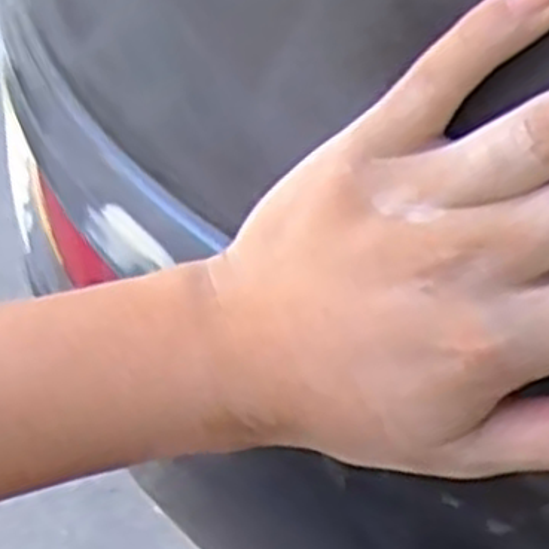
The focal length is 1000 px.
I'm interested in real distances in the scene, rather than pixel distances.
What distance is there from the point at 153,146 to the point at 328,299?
0.106m

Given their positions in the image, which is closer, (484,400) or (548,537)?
(484,400)

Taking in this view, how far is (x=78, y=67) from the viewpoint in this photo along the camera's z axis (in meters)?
0.378

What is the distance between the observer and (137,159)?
36.0 centimetres

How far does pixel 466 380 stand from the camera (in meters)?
0.268

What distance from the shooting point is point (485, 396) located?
272mm

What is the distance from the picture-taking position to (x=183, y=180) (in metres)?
0.344

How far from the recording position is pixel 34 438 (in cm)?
29.8

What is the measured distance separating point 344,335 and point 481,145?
0.208 ft

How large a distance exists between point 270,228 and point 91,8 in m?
0.127

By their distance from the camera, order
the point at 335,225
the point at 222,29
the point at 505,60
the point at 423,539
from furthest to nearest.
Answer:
the point at 423,539 → the point at 222,29 → the point at 335,225 → the point at 505,60

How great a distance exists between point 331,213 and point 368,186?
1.4 centimetres

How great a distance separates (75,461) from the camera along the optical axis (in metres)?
0.306

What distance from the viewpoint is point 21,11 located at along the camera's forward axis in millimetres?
417

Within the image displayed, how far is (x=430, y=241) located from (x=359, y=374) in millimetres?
43

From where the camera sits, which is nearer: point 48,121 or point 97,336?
point 97,336

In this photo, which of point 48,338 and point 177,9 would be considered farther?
point 177,9

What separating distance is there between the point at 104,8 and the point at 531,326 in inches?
7.72

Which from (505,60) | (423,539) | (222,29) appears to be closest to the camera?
(505,60)

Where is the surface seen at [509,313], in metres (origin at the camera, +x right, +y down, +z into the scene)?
(0.059, 0.010, 0.259)

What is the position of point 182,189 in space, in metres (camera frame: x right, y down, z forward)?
(-0.032, -0.029, 0.345)

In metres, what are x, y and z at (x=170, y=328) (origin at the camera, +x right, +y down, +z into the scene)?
(-0.031, 0.016, 0.301)

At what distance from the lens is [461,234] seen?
0.855 feet
